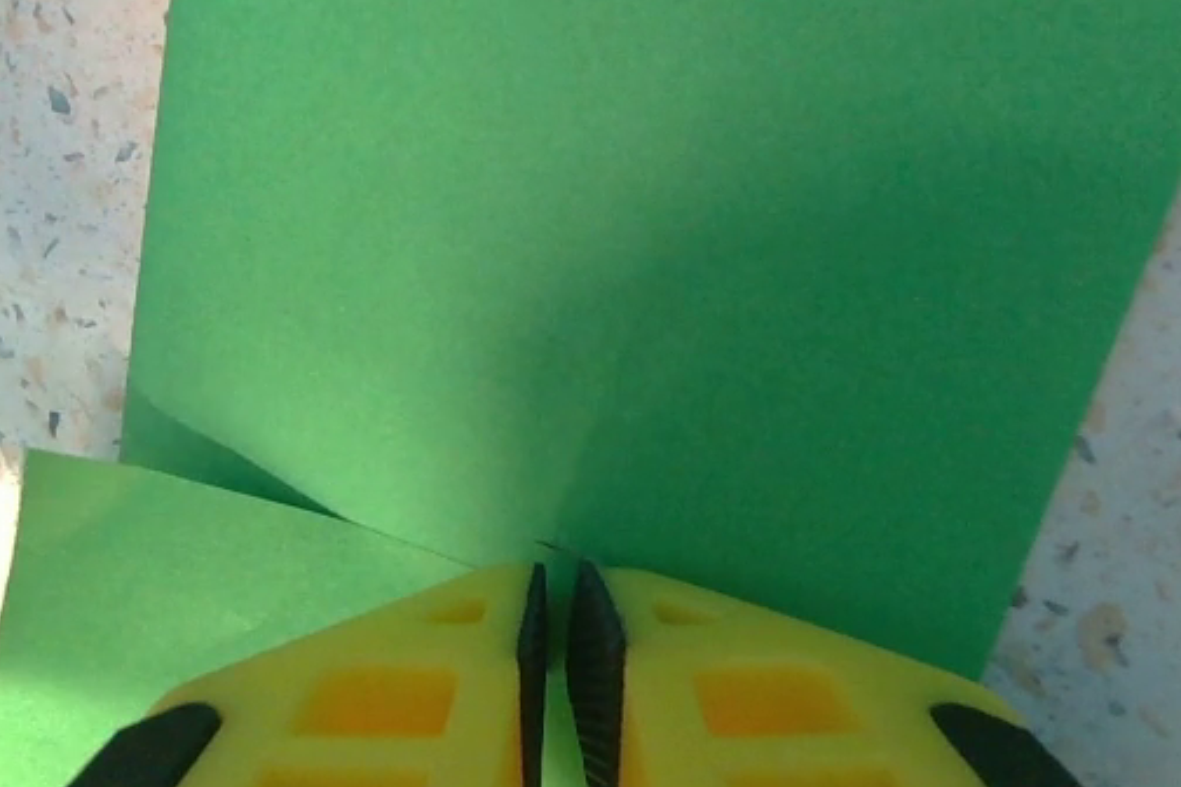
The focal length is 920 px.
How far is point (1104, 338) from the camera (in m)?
0.072
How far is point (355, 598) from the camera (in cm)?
10.2
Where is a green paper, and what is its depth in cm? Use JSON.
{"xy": [685, 94], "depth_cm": 8.3}
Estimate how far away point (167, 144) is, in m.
0.108
